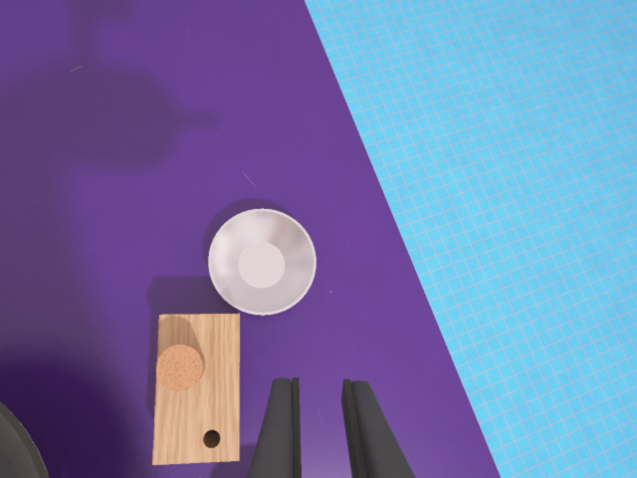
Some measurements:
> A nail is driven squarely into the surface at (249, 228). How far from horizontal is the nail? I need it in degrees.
48 deg
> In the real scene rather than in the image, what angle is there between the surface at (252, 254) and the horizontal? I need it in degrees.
0 deg
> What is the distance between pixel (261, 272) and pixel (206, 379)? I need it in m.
0.110 m
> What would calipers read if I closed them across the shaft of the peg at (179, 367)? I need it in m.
0.030 m
